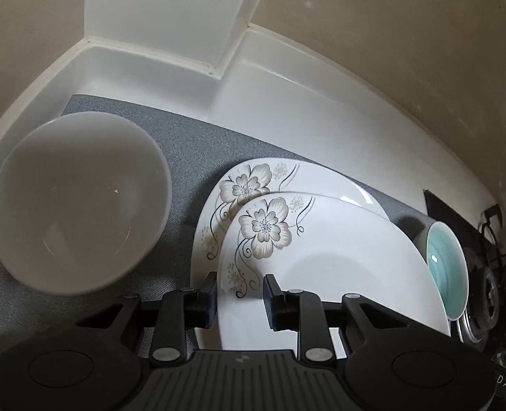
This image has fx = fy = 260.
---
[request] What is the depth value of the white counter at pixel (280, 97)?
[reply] 311 mm.
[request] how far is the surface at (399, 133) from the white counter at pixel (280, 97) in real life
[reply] 221 mm.
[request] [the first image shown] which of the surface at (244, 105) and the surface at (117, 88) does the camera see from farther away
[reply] The surface at (244, 105).
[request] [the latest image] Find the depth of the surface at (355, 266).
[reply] 187 mm.
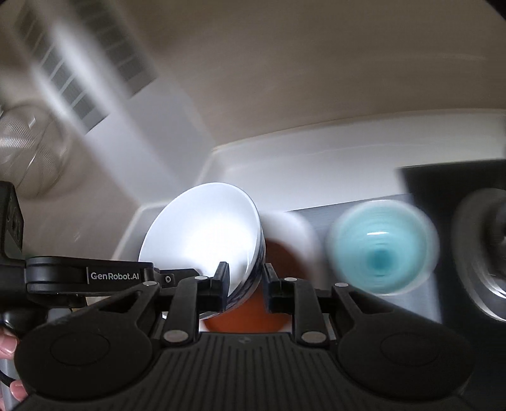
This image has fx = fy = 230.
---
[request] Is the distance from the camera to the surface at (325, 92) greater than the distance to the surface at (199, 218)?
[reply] Yes.
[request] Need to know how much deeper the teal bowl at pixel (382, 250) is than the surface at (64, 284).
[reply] 172 mm.
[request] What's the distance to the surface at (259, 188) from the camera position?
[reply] 443 mm.
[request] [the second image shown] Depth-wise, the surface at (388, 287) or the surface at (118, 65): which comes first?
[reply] The surface at (388, 287).
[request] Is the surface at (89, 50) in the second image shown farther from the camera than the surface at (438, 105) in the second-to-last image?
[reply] No.
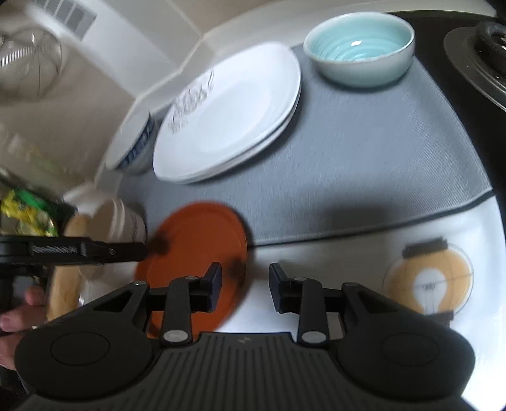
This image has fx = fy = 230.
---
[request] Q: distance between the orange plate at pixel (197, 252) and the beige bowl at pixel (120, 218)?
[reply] 132 mm.
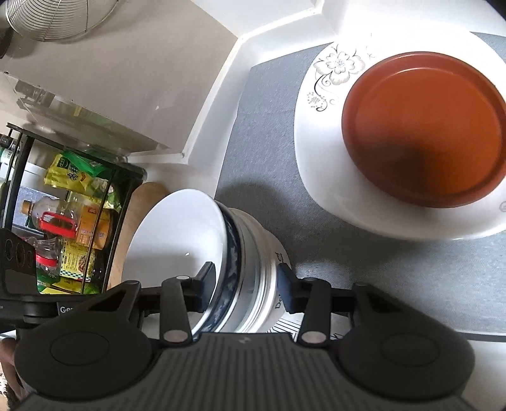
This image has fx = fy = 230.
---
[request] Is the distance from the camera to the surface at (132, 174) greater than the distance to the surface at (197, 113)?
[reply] Yes.
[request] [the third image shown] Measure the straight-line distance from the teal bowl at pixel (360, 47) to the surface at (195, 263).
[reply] 295 mm.
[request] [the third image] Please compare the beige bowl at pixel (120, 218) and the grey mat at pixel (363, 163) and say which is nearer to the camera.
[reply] The grey mat.
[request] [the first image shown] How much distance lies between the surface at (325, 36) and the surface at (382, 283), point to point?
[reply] 303 mm.
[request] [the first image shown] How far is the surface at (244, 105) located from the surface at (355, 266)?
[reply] 203 mm.
